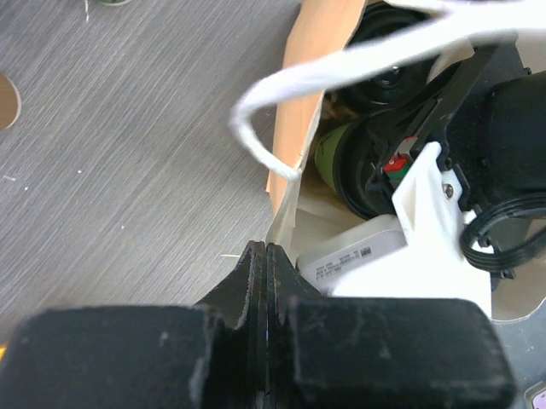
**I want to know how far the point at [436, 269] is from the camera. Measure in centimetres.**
Around 13.7 cm.

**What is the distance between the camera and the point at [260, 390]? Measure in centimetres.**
Around 7.7 cm.

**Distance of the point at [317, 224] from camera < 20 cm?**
No.

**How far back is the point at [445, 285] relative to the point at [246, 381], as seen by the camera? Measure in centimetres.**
Around 7.7 cm.

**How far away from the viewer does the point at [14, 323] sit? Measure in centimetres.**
Around 37.0 cm.

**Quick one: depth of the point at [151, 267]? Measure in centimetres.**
Around 38.4 cm.

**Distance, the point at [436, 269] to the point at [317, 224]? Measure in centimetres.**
Around 23.6 cm.

